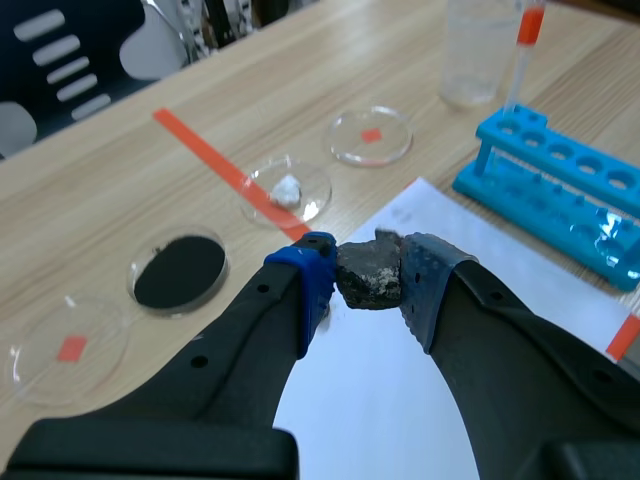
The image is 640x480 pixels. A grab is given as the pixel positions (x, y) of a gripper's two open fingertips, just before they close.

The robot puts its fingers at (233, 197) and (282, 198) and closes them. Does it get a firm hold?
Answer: No

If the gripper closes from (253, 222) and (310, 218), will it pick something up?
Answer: No

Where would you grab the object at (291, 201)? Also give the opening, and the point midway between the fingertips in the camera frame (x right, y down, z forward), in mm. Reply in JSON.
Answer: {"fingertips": [[259, 200], [311, 188]], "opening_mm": 51, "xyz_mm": [-36, -51, 380]}

